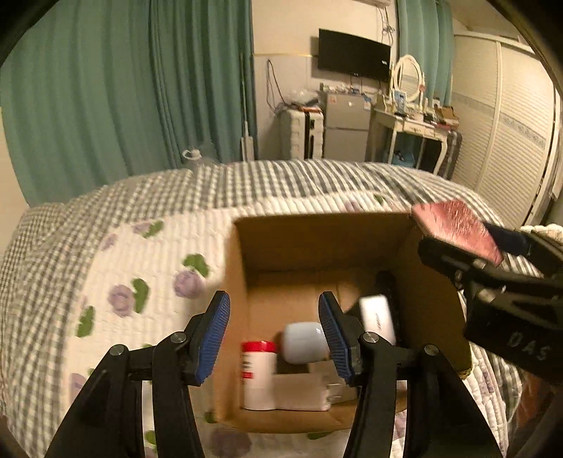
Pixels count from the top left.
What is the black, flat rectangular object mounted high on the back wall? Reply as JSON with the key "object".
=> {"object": "television or monitor screen"}
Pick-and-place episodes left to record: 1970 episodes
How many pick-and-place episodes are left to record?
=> There are 1970 episodes left to record.
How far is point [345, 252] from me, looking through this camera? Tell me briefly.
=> 26.2 centimeters or so.
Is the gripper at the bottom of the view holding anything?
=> No, the jaws of the gripper at the bottom are open and do not appear to be holding anything.
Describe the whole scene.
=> An open brown box holding several small items sits on a bed with a checked cover and a flowered cloth. Black robotic grippers reach in from the bottom and the right. Behind the bed are green curtains, a wall-mounted screen, a suitcase, a white table with an oval mirror, and a white wardrobe.
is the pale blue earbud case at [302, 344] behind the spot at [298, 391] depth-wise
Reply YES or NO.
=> YES
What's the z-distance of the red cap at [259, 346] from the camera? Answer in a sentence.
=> It's roughly 20.2 centimeters from the lens.
